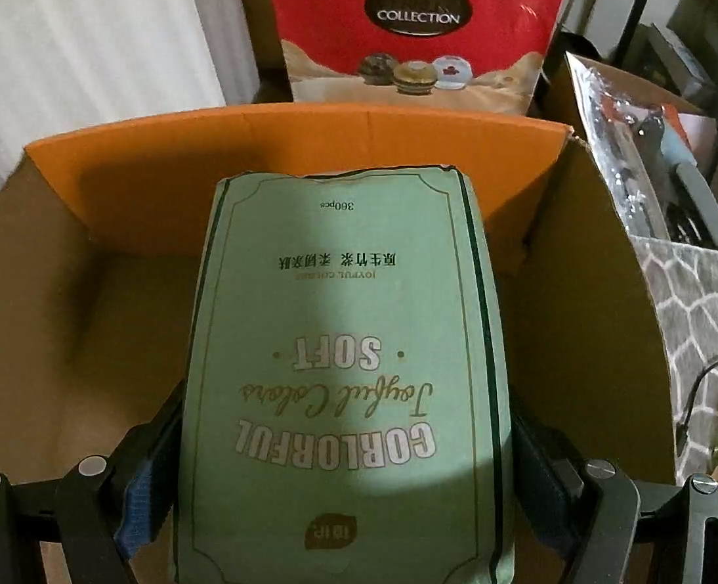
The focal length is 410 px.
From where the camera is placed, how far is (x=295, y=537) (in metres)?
0.078

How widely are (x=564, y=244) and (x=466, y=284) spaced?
0.063 metres

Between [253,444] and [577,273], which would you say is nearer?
[253,444]

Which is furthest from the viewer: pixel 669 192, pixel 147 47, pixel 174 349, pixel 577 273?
pixel 669 192

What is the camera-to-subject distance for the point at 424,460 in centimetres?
8.5

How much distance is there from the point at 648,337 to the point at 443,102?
476 mm

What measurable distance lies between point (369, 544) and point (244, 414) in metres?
0.042

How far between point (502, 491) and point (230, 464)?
6.3cm

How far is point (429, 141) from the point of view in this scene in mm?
128

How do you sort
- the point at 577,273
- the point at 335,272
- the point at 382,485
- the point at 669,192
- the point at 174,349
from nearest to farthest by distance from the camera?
the point at 382,485 → the point at 335,272 → the point at 577,273 → the point at 174,349 → the point at 669,192

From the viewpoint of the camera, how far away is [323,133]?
0.130 meters

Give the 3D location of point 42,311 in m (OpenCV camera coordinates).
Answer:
(-0.159, 0.012, 0.158)

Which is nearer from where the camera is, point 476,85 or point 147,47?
point 147,47

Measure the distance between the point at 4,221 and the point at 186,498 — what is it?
15.2cm

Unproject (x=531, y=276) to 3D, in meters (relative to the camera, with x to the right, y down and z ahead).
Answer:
(0.078, -0.006, 0.170)

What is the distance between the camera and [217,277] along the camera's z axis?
10.4 centimetres

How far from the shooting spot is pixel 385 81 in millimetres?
464

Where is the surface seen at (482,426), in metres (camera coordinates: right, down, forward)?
(0.029, 0.032, 0.088)

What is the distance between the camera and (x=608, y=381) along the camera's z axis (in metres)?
0.110

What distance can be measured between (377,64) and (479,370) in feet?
1.495

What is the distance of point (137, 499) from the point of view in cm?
6.5

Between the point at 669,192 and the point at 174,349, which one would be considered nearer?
the point at 174,349

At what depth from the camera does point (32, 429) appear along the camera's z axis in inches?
5.73
